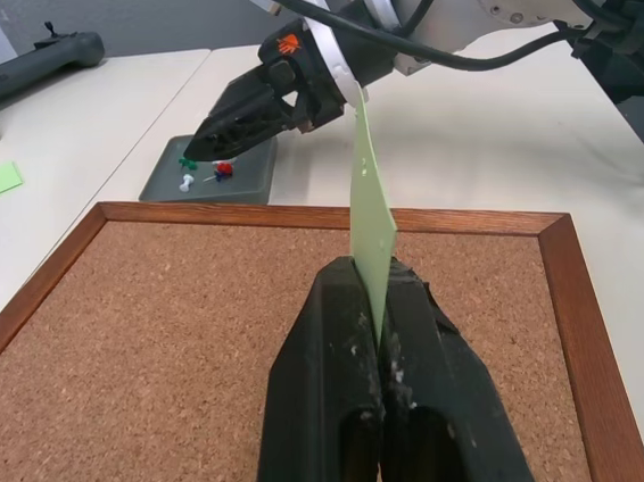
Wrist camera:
Operator: What distance is the surface at (255, 420) from the camera at?
Robot: The camera sees the surface at (255, 420) at a depth of 178 mm.
Operator: Estimate depth: the surface at (555, 467).
Robot: The surface at (555, 467) has a depth from the camera of 152 mm.
Operator: Between the surface at (256, 347) and the surface at (10, 65), how far is it?
Robot: The vector from the surface at (10, 65) to the surface at (256, 347) has a length of 558 mm.
Operator: whats closer to the camera the surface at (312, 208) or the surface at (256, 347)
Robot: Of the surface at (312, 208) and the surface at (256, 347), nearest the camera position is the surface at (256, 347).
